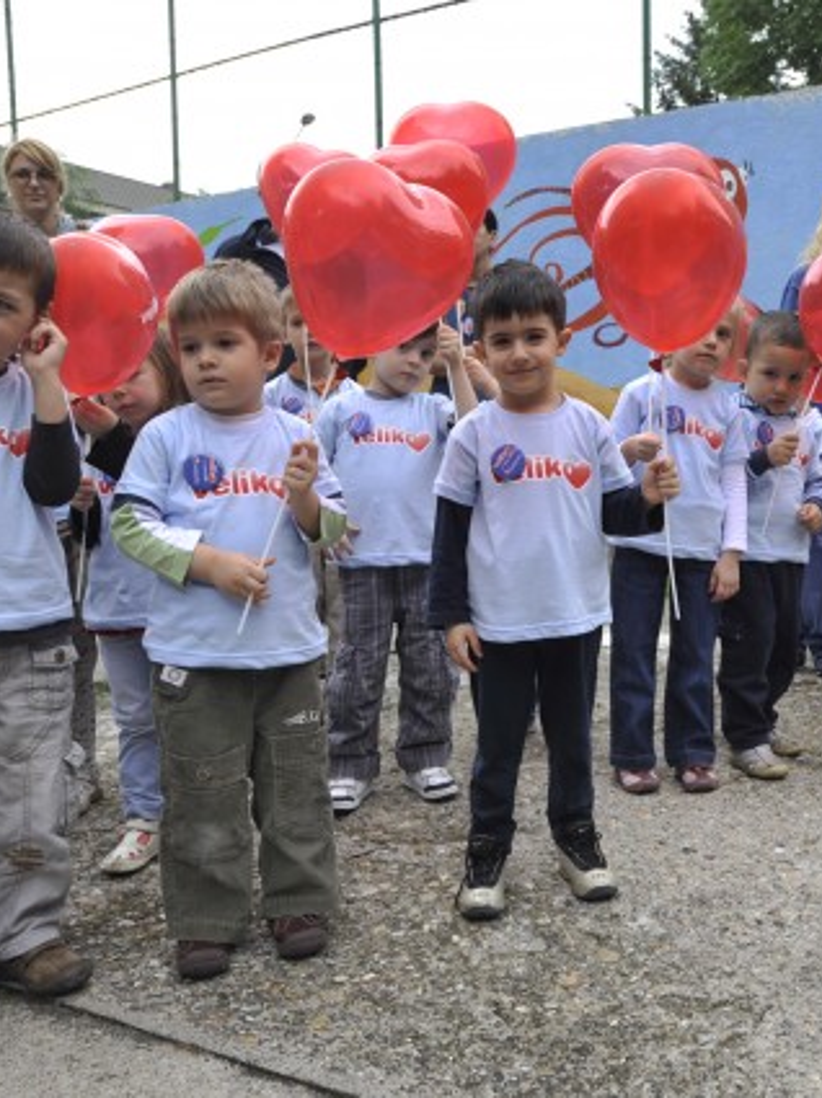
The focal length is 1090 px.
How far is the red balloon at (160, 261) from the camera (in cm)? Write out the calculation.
Edges: (95, 223), (165, 303)
Real size ≈ 32.2 cm
Size in pixels = √((165 - 95)² + (303 - 223)²) = 106 px
Distance from the camera = focal length · real size / size in pixels = 1090 · 32.2 / 106 = 331.1 cm
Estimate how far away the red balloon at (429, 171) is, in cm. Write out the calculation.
Edges: (382, 149), (484, 221)
Real size ≈ 37.8 cm
Size in pixels = √((484 - 382)² + (221 - 149)²) = 125 px
Distance from the camera = focal length · real size / size in pixels = 1090 · 37.8 / 125 = 329.6 cm
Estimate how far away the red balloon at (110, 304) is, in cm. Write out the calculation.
Edges: (95, 232), (95, 397)
Real size ≈ 36.7 cm
Size in pixels = 397 - 232 = 165 px
Distance from the camera = focal length · real size / size in pixels = 1090 · 36.7 / 165 = 242.4 cm
